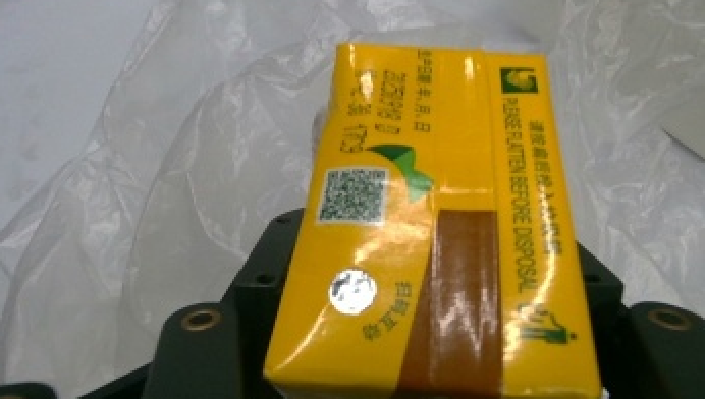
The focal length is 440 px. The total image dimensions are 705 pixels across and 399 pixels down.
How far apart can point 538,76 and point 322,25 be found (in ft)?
0.673

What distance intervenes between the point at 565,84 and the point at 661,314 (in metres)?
0.180

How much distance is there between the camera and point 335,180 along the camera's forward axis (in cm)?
6.8

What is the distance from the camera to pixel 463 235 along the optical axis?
0.208 ft

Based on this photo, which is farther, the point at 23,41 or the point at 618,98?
the point at 23,41

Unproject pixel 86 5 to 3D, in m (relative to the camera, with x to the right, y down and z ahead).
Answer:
(-0.171, -0.125, 0.293)

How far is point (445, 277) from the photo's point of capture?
6.0cm

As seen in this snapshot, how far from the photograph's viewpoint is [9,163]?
22.0 cm

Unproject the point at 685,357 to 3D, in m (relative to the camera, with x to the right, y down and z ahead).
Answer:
(0.046, 0.022, 0.059)

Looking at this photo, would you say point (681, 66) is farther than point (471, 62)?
Yes

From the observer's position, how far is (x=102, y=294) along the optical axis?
0.170m

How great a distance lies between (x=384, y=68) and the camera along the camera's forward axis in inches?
3.05

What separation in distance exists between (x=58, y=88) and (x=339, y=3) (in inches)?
6.58

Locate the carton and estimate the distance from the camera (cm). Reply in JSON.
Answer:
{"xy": [435, 239], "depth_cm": 6.3}

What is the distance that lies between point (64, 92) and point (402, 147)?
0.247m

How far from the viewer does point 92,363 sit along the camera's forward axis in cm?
15.6

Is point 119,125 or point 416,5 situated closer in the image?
point 119,125

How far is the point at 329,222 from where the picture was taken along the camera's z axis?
65 mm
